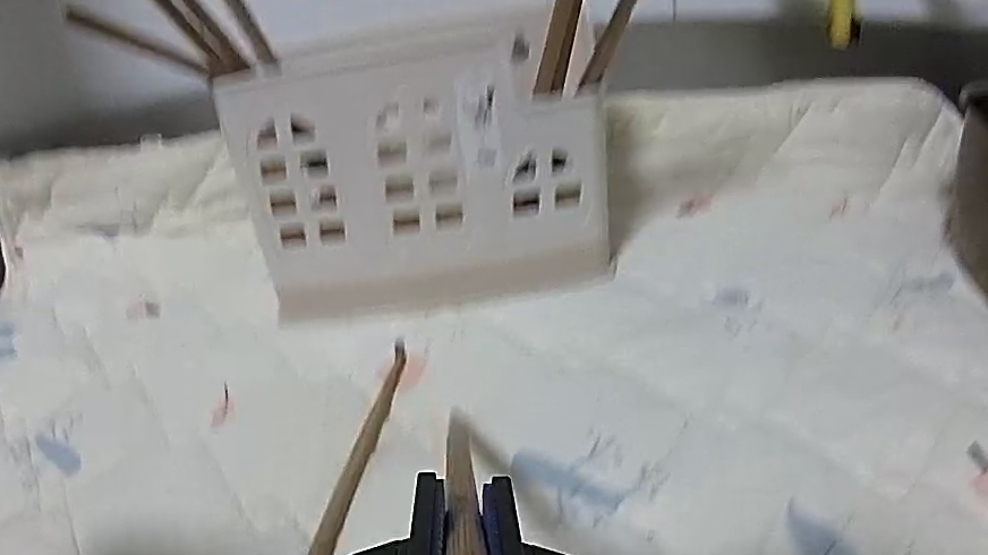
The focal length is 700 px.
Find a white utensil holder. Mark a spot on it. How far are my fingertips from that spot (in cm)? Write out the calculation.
Where the fingertips would meet: pixel (459, 513), depth: about 12.9 cm
White utensil holder: pixel (428, 198), depth: about 34.7 cm
Ahead = object depth - fingertip depth = 34.7 - 12.9 = 21.8 cm
Right of the fingertips: about -1.3 cm
Down from the fingertips: about -9.8 cm
Total distance = sqrt(ahead^2 + right^2 + down^2) = sqrt(21.8^2 + (-1.3)^2 + (-9.8)^2) = 23.9 cm
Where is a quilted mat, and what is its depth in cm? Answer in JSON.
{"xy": [853, 413], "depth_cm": 26.0}
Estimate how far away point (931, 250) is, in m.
0.348
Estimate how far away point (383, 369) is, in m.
0.341
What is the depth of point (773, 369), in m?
0.294
